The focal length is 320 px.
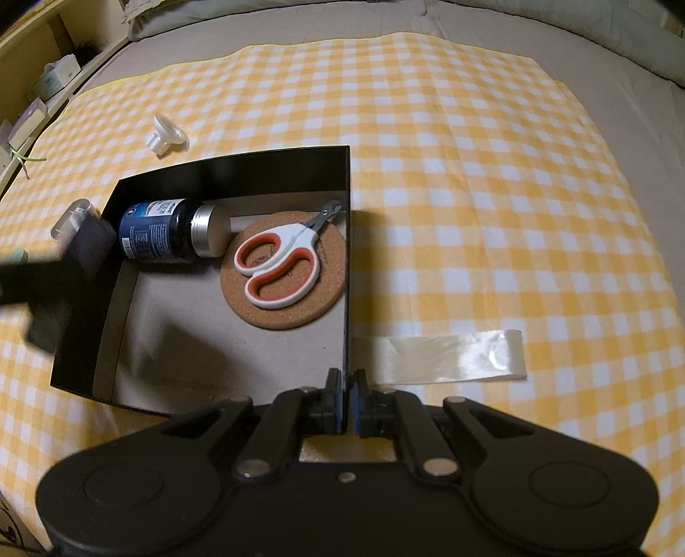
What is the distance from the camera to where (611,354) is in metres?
0.191

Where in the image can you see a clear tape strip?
(445, 356)

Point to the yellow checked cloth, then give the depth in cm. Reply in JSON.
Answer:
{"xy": [471, 172], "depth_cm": 26.7}

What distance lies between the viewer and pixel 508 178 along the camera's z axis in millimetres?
264

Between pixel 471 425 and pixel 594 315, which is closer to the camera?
pixel 471 425

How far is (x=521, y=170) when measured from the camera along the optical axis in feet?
0.880

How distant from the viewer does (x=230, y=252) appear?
9.21 inches

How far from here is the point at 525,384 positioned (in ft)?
0.621

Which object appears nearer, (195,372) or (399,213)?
(195,372)

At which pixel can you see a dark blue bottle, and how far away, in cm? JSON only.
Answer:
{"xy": [165, 232], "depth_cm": 20.1}

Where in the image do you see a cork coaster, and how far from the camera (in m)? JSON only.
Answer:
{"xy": [283, 274], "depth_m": 0.224}

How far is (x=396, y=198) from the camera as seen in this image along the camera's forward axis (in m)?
0.257

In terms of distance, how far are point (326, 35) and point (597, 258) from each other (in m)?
0.548

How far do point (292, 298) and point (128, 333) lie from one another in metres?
0.150

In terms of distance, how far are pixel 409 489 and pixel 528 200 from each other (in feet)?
0.932

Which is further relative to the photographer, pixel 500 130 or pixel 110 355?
pixel 500 130

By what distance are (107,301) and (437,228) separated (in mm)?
273

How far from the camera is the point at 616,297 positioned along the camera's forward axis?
0.687ft

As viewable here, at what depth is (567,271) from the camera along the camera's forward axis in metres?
0.222

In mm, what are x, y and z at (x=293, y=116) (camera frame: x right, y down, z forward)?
(-64, -208, 322)

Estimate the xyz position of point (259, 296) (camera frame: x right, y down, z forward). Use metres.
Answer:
(-0.063, 0.000, 0.218)
